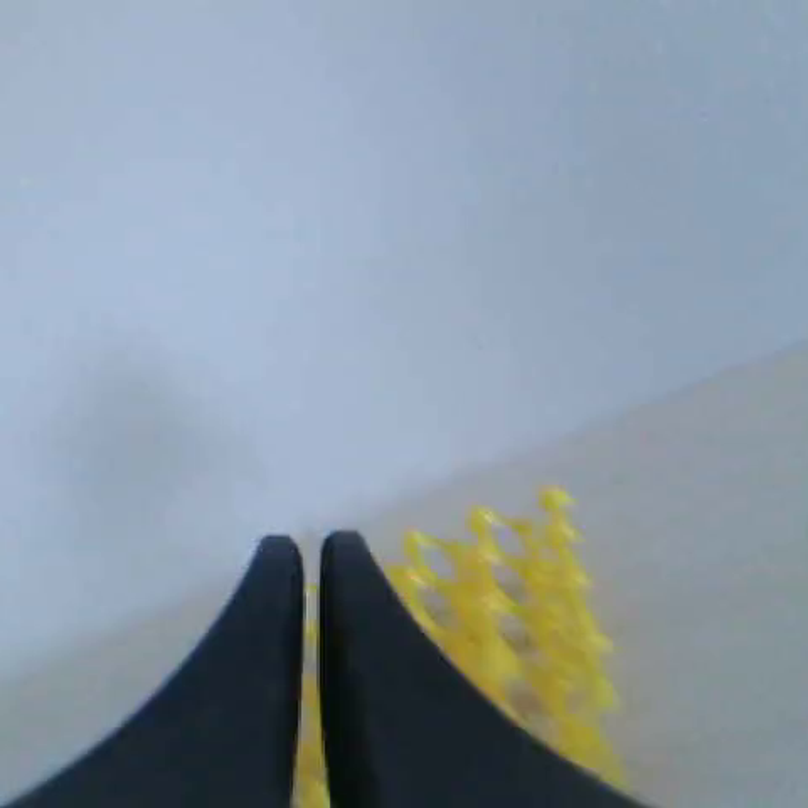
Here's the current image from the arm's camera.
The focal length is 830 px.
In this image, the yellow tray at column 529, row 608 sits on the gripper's right.
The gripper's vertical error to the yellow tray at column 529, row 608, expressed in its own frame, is 23.2 centimeters down.
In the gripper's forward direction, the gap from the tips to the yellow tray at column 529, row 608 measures 30.9 centimeters.
